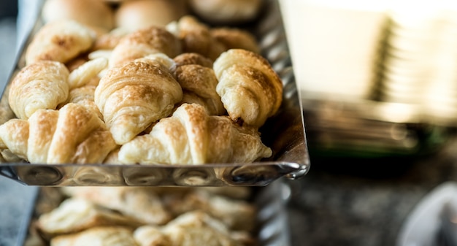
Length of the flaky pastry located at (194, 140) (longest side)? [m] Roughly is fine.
0.10
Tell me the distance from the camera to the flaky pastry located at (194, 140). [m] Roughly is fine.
0.58
